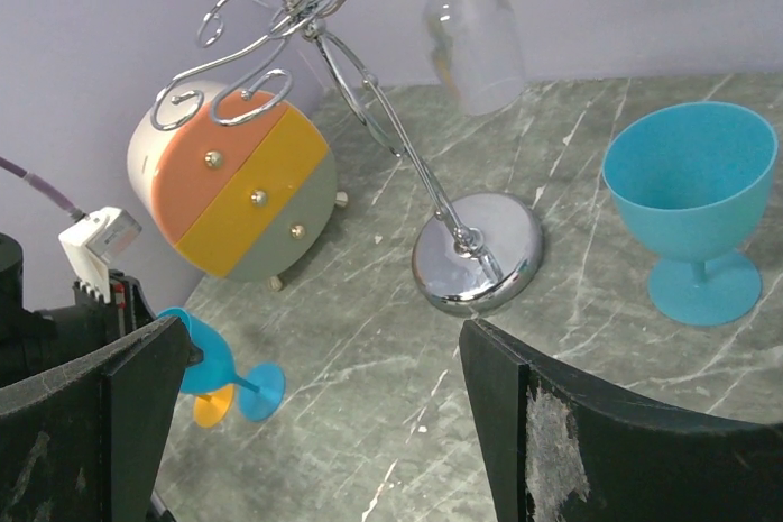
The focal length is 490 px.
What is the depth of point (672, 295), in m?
0.402
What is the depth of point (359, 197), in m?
0.708
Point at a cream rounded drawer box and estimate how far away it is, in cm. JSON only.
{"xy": [232, 184], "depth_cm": 58.3}
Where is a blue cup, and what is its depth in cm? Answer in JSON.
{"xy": [691, 157], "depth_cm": 31.9}
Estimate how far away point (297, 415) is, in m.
0.570
